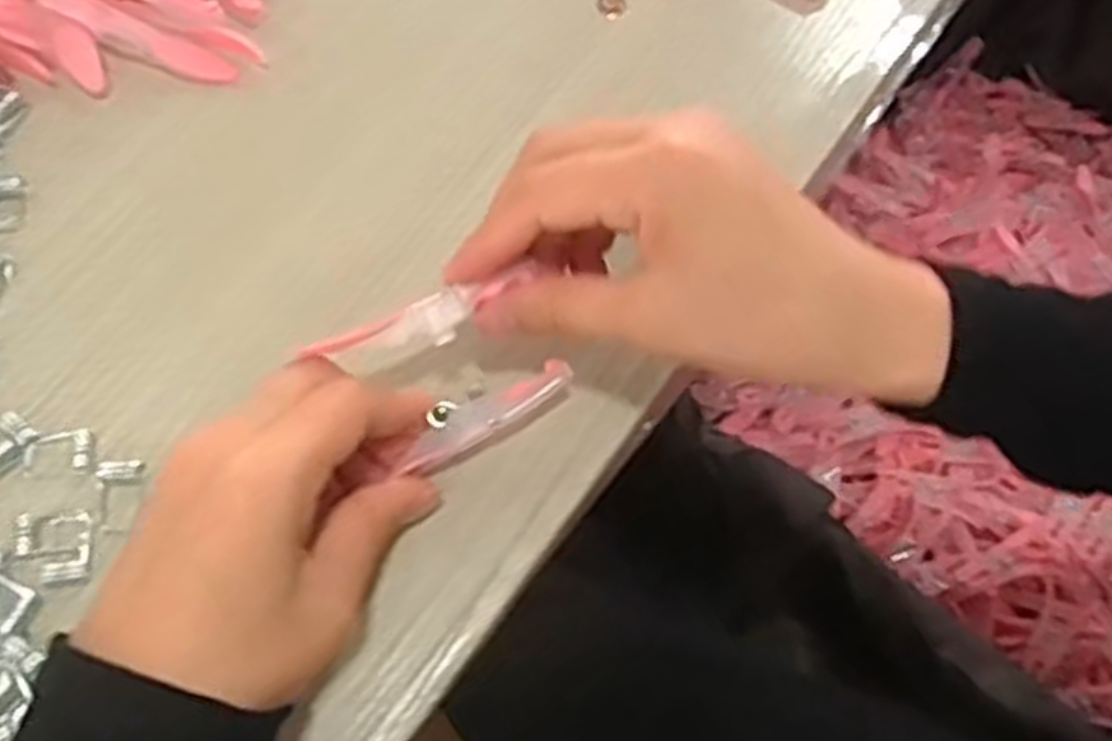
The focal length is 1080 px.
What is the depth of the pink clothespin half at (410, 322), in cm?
32.9
